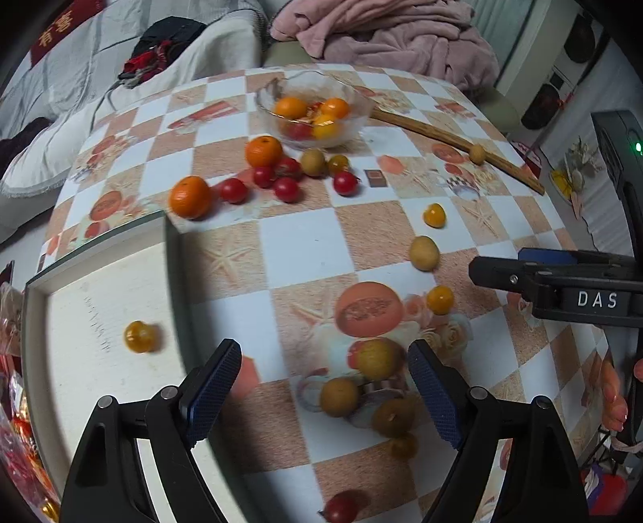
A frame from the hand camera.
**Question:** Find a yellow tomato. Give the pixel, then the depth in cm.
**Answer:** x=138, y=336, 13.1 centimetres

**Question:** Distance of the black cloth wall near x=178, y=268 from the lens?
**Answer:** I don't see the black cloth wall anywhere in the frame.

